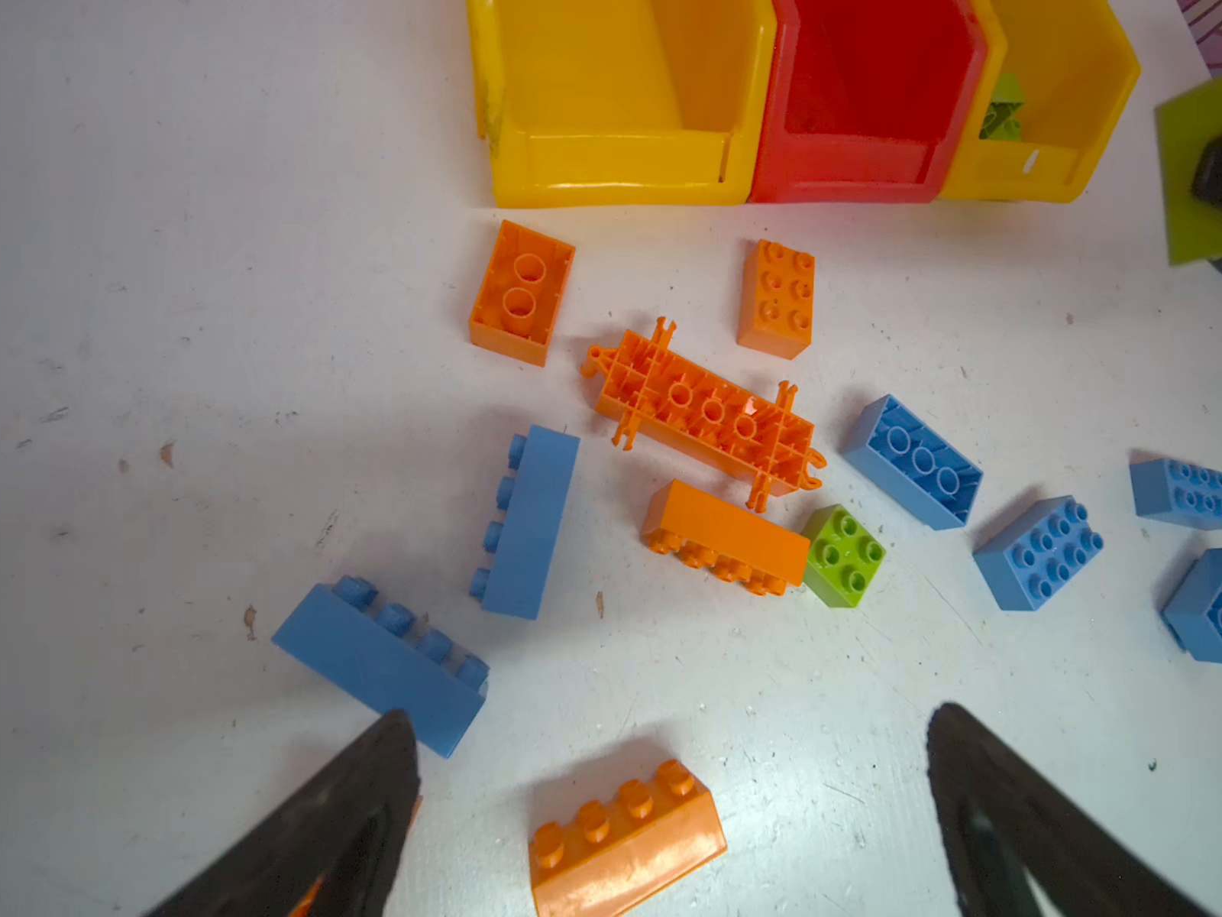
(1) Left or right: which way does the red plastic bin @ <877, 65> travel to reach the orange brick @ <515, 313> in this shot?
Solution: left
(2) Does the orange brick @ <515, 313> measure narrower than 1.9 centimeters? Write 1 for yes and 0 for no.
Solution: 0
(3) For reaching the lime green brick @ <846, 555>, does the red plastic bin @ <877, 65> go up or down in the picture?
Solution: down
